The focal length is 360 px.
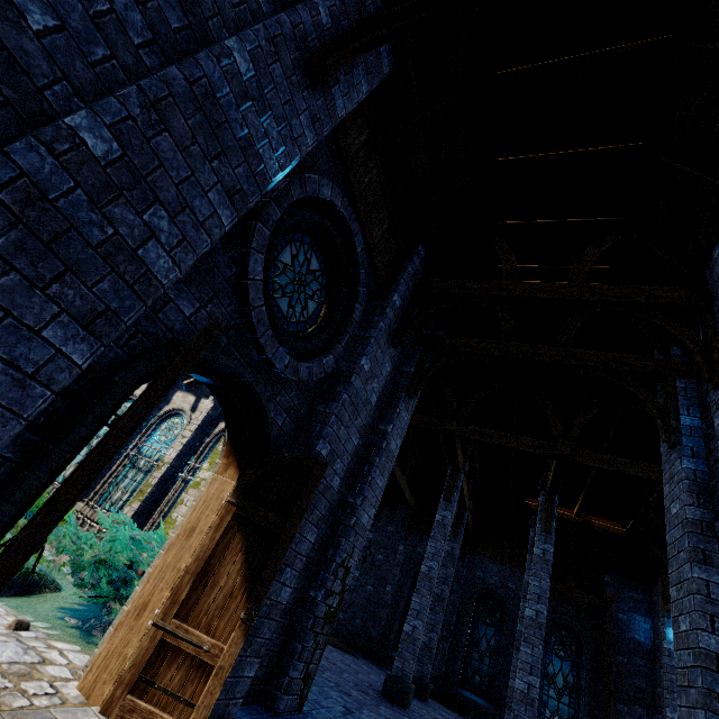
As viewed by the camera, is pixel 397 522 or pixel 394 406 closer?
pixel 394 406

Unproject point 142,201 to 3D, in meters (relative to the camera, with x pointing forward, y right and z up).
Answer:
(2.34, -1.42, 1.03)

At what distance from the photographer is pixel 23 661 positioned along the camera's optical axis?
317 cm

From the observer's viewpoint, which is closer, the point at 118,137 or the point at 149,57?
the point at 118,137

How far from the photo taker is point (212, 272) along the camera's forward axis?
336 cm

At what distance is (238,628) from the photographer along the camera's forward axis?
3369mm

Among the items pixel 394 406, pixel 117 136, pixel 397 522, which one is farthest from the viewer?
pixel 397 522

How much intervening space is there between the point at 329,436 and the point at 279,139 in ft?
11.4

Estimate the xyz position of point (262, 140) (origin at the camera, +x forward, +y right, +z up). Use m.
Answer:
(3.17, -0.86, 1.92)

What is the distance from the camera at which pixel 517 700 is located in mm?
8922

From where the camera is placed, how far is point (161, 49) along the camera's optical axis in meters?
2.60

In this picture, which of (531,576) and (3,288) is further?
(531,576)

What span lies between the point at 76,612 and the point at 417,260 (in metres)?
7.98

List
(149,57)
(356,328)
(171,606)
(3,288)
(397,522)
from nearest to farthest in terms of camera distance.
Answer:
(3,288)
(149,57)
(171,606)
(356,328)
(397,522)

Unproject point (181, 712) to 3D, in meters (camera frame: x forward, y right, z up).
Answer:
(3.05, -1.51, -3.00)

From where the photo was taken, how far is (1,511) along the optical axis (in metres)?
2.13

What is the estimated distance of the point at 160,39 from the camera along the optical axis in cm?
258

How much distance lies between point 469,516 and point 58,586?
14.8 m

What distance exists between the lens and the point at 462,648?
51.4 feet

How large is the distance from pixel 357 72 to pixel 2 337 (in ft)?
14.9

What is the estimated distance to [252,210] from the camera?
368 cm

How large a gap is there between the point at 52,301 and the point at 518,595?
2025 cm

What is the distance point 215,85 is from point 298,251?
2.16 meters
